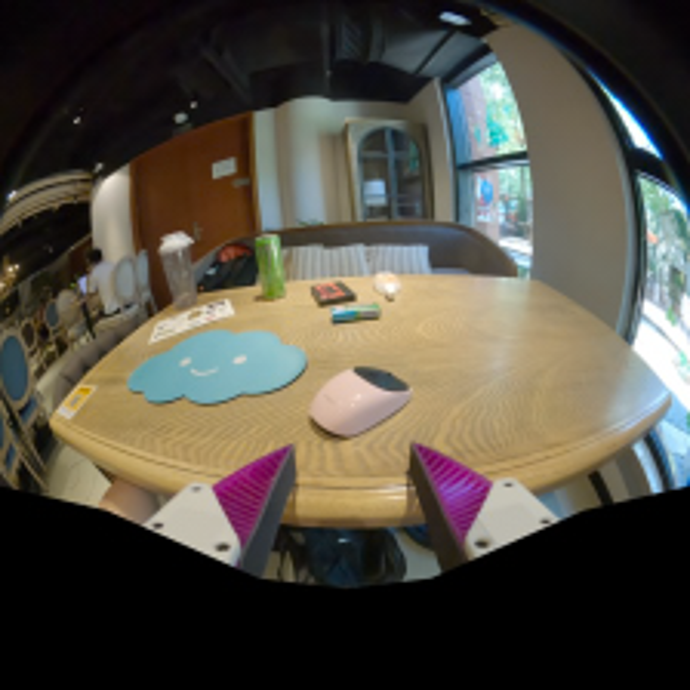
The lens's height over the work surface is 0.190m.
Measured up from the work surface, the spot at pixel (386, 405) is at 0.017m.
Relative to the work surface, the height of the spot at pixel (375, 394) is 0.029m.
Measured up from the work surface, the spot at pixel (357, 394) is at 0.031m.
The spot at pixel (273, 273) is 0.063m above the work surface.
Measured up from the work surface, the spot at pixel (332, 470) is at 0.000m.
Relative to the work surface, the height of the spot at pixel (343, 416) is 0.020m.
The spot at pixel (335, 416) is 0.020m above the work surface.
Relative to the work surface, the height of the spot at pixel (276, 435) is 0.000m.
